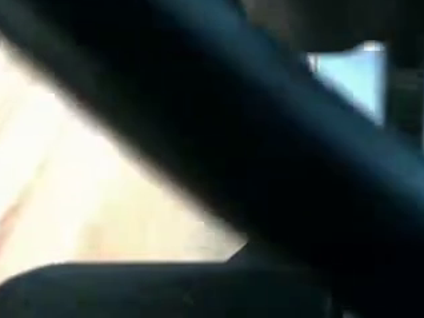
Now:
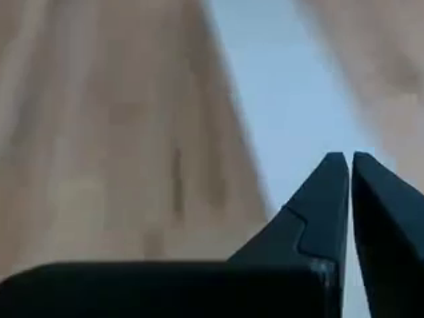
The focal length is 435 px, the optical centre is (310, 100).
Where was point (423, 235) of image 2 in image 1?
on the gripper
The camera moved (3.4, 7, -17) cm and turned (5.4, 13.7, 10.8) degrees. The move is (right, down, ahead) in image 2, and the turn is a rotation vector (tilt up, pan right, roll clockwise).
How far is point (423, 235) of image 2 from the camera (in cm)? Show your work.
Same point in image 1: it moves with the camera, so can't triangulate
Estimated depth ≈ 6.5 cm
